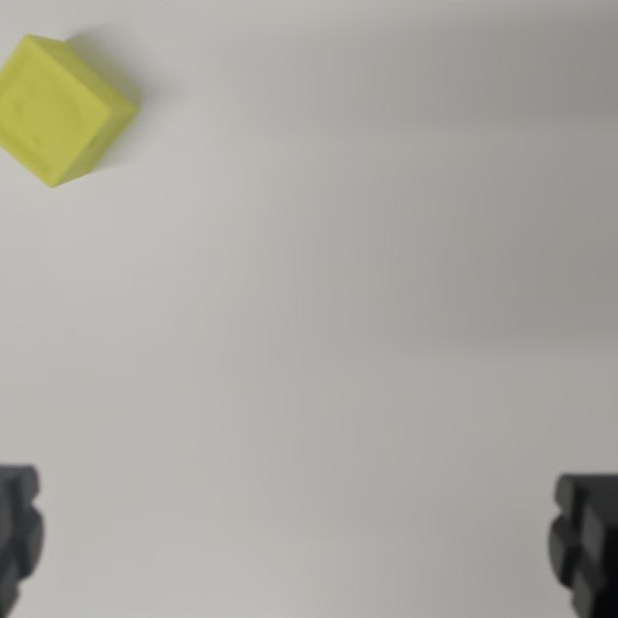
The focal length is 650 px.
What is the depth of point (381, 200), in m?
0.390
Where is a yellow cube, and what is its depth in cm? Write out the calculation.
Pixel: (53, 110)
Endpoints: (14, 155), (88, 66)
Size in the image = √((88 − 14)² + (155 − 66)²) = 116 px
Physical size ≈ 6.2 cm
Distance from the camera = focal length × physical size ÷ size in the image = 650 × 6.2 ÷ 116 = 34.7 cm
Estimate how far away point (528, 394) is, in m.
0.424
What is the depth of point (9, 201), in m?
0.402
